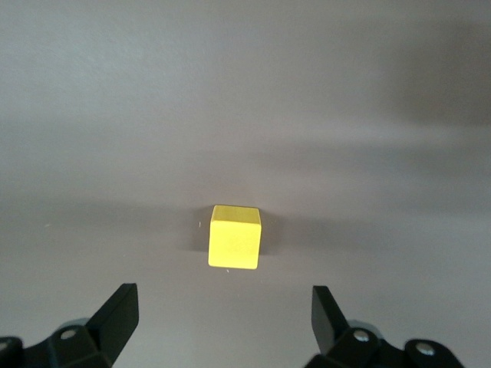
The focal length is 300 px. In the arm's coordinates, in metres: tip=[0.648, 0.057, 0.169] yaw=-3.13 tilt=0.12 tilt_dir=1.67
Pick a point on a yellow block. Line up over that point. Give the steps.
Yellow block: pixel (234, 225)
Where the gripper would land: (233, 210)
Offset right in the image ≈ 0.001 m
Offset up in the image ≈ -0.008 m
Image right, in the arm's axes = (cos(yaw), sin(yaw)) = (cos(-3.13), sin(-3.13)) = (-1.000, -0.012)
Image up, in the arm's axes = (-sin(yaw), cos(yaw)) = (0.012, -1.000)
Move = offset right · image right + offset up · image up = 0.001 · (-1.000, -0.012) + (-0.008) · (0.012, -1.000) = (-0.001, 0.008) m
Goal = tip + move = (0.648, 0.057) + (-0.001, 0.008) = (0.647, 0.065) m
Length of the move = √((-0.001)² + 0.008²) = 0.008 m
Lined up before moving (within 0.02 m)? 0.008 < 0.02, so yes
